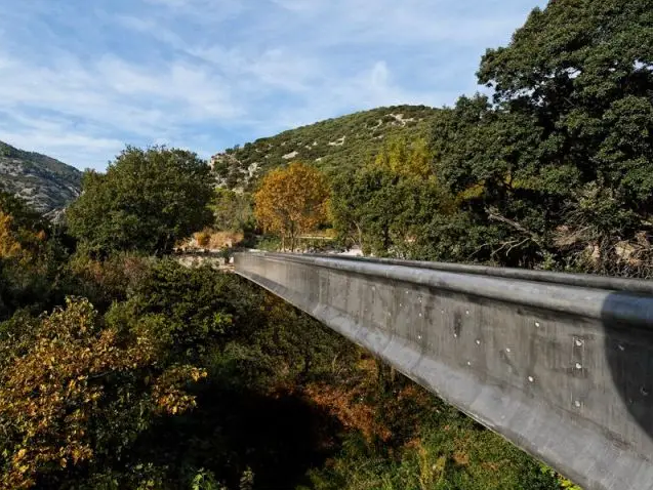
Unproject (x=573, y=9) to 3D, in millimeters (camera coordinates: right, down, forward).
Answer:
(9432, -8983, 17166)

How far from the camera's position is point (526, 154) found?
16.9m

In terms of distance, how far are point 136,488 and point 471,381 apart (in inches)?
229

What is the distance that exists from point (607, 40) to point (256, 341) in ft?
53.4

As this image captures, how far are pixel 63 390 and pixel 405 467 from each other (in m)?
8.00

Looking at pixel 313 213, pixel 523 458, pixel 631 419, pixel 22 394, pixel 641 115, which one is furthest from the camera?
pixel 313 213

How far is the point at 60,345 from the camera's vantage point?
21.7 ft

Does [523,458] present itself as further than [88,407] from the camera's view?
Yes

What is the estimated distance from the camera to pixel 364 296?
4.97 m

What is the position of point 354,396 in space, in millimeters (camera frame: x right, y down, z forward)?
(846, 4614, 13720)

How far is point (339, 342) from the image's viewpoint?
56.9 feet

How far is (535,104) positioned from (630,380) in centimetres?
1884

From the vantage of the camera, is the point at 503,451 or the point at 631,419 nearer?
the point at 631,419

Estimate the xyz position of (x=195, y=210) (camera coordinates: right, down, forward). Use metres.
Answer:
(-8.54, -2.24, 29.26)

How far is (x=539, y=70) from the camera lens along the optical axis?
17008mm

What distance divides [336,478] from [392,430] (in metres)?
2.74

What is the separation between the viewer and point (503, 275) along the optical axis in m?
3.31

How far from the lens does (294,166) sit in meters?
38.9

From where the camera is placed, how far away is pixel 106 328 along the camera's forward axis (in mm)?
8824

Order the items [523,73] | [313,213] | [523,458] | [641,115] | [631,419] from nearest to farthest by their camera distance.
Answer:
[631,419], [523,458], [641,115], [523,73], [313,213]

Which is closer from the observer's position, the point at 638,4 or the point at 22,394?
the point at 22,394

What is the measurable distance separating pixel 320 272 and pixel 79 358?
3644 millimetres

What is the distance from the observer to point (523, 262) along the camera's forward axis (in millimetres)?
19478
